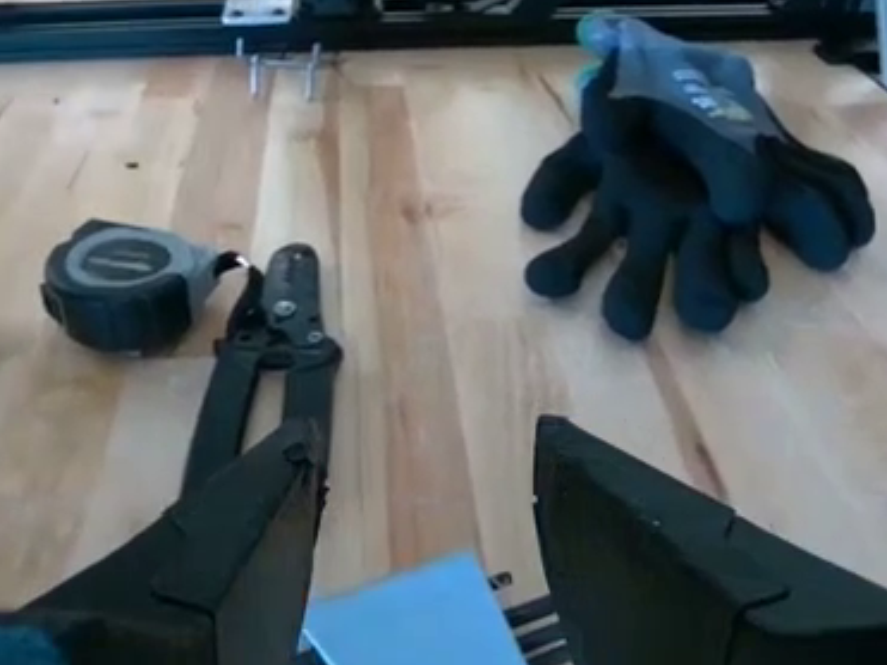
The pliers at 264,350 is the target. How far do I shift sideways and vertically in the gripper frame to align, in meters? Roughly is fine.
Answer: 0.05m to the left, then 0.06m down
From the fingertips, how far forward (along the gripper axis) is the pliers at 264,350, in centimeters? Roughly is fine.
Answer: ~19cm
